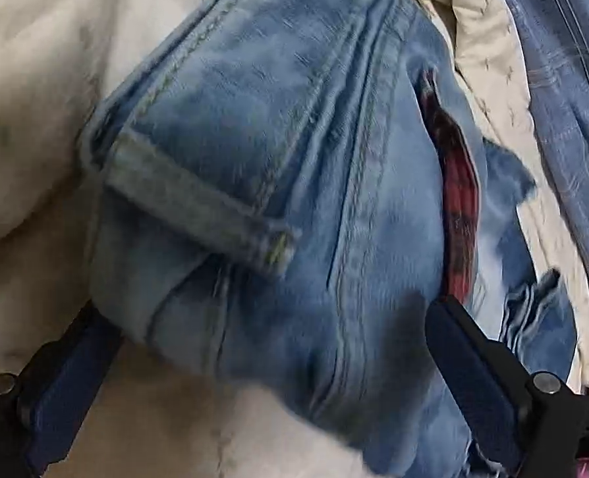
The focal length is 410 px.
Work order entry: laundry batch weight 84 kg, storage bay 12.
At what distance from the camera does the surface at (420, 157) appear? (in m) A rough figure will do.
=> 0.14 m
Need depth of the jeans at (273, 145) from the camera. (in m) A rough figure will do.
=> 0.11 m
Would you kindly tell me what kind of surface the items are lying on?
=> Soft, cream-coloured fabric.
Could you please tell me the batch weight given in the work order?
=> The batch weight is 84 kg.
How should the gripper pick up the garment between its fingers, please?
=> Pinch a fold and lift gently.
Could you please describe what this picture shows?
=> A close-up view shows a crumpled blue denim garment with visible seams and a strip of red plaid fabric, lying on cream-coloured cloth between two dark gripper fingers, with more denim at the right.
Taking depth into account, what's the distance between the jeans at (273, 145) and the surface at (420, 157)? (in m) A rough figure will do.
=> 0.06 m
